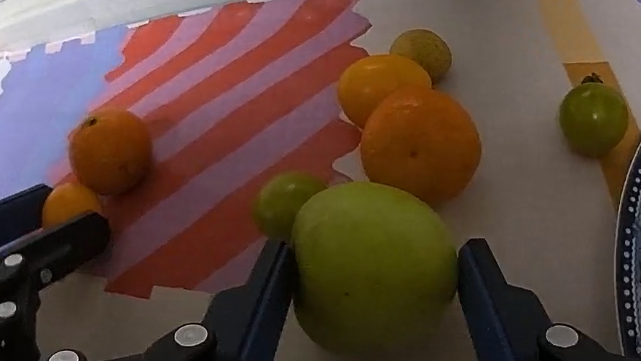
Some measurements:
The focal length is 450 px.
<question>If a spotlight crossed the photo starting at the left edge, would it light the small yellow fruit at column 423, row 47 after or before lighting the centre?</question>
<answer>after</answer>
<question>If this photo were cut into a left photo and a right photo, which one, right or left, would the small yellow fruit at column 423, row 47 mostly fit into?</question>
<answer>right</answer>
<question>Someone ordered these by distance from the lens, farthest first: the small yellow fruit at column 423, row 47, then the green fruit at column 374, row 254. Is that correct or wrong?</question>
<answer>correct</answer>
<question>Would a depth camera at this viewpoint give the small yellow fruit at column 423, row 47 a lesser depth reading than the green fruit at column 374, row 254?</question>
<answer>no</answer>
